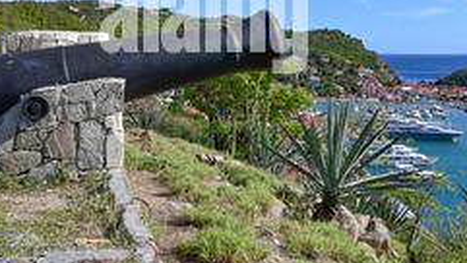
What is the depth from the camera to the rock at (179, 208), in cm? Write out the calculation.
Edge pixels: (167, 203), (192, 207)
True span parallel to the image plane: about 22.9 cm
Span in the image = sqrt((192 - 167)^2 + (207 - 203)^2) = 25 px
Focal length: about 610 px
Depth = focal length * true span / span in the image = 610 * 22.9 / 25 = 558.8 cm
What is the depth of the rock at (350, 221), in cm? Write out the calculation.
Edge pixels: (337, 211), (361, 233)
True span parallel to the image plane: about 31.9 cm
Span in the image = sqrt((361 - 337)^2 + (233 - 211)^2) = 33 px
Depth = focal length * true span / span in the image = 610 * 31.9 / 33 = 589.7 cm
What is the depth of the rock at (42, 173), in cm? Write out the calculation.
Edge pixels: (27, 179), (59, 164)
True span parallel to the image plane: about 34.4 cm
Span in the image = sqrt((59 - 27)^2 + (179 - 164)^2) = 35 px
Depth = focal length * true span / span in the image = 610 * 34.4 / 35 = 599.5 cm
